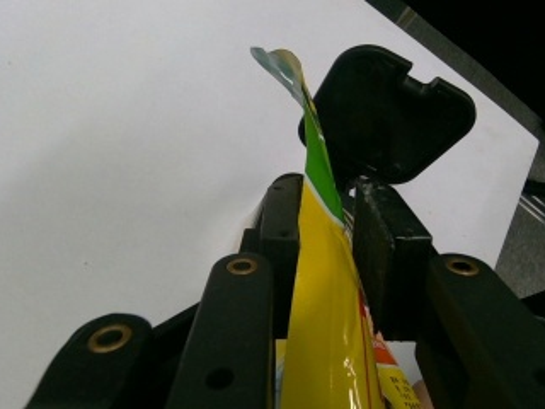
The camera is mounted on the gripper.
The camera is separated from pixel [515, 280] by 108 cm.
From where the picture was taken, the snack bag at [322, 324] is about 8 cm away.
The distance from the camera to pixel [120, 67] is 30 cm.
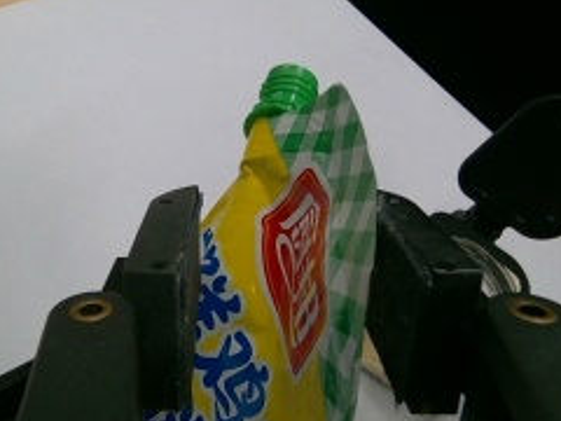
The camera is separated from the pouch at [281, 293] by 10 cm.
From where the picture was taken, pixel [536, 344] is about 7 cm away.
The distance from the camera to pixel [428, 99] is 52 cm.
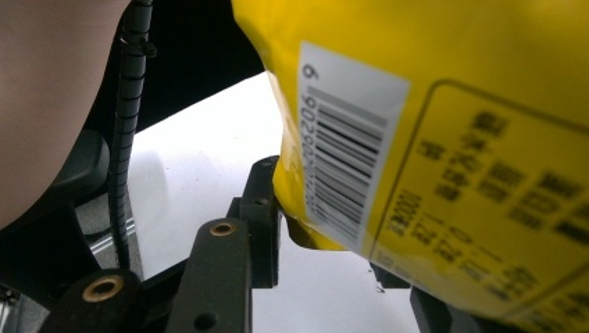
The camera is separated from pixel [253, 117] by 34 cm.
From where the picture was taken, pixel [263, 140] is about 31 cm away.
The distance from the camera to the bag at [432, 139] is 4 cm.
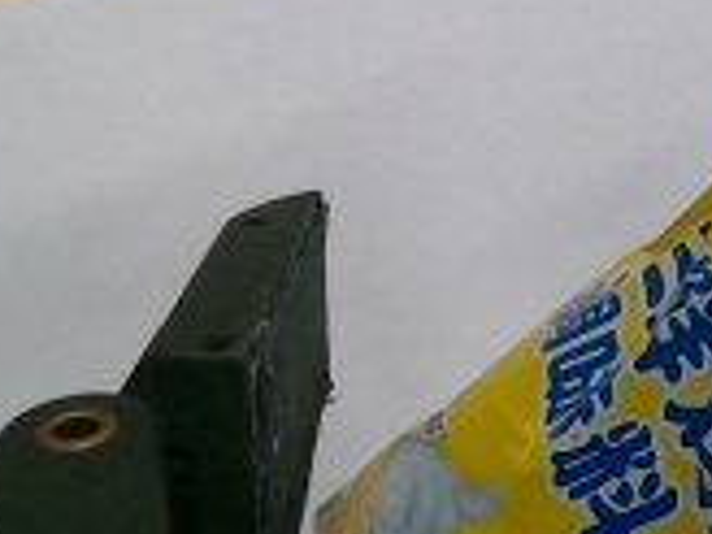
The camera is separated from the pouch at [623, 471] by 18 cm.
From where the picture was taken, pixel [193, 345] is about 8 cm away.
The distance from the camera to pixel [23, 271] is 30 cm.
